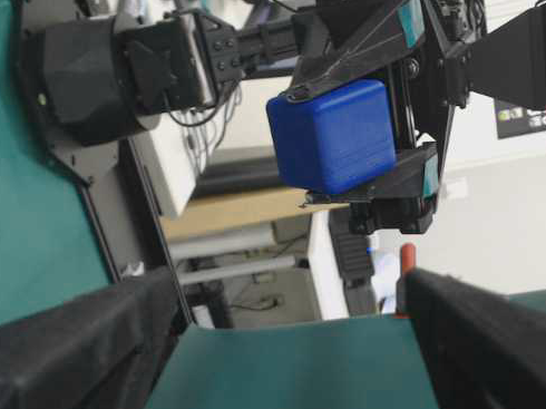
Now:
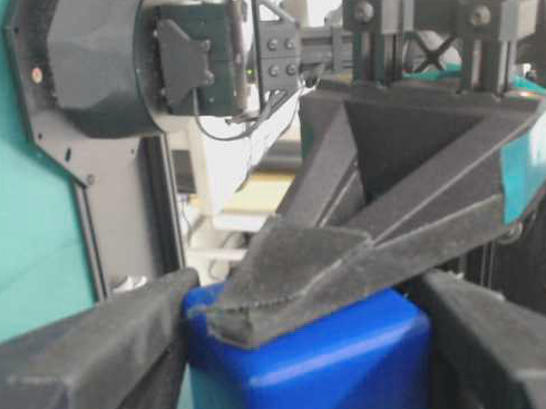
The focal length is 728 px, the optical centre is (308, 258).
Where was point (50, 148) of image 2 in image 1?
[61, 156]
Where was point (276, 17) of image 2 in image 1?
[215, 25]
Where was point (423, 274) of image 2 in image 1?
[373, 67]
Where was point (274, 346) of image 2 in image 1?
[316, 97]
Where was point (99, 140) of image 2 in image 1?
[92, 148]
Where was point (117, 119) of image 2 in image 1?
[107, 125]
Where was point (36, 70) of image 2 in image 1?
[40, 96]
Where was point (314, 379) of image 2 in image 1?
[337, 105]
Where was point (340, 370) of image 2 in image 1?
[347, 101]
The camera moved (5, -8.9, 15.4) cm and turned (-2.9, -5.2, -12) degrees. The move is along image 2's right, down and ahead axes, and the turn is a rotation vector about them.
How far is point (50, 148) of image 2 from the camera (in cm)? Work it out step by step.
Match in image 1: (61, 156)
Lens distortion: small
Corrected for the turn = (61, 156) rotated by (2.9, 5.2, 12) degrees = (160, 80)
Disparity in x = 160 − 50 = 110 px
Pixels from centre = 160 − 308 = -148 px
Depth = (focal length × move right − pixels from centre × move ahead) / disparity = (728 × 5 − (-148) × 15.4) / 110 = (3640 − (-2279.2)) / 110 = 5919.2 / 110 = 53.8 cm
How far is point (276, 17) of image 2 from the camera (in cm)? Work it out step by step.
Match in image 1: (215, 25)
Lens distortion: small
Corrected for the turn = (215, 25) rotated by (2.9, 5.2, 12) degrees = (335, -23)
Disparity in x = 335 − 276 = 59 px
Pixels from centre = 335 − 308 = 27 px
Depth = (focal length × move right − pixels from centre × move ahead) / disparity = (728 × 5 − 27 × 15.4) / 59 = (3640 − 415.8) / 59 = 3224.2 / 59 = 54.6 cm
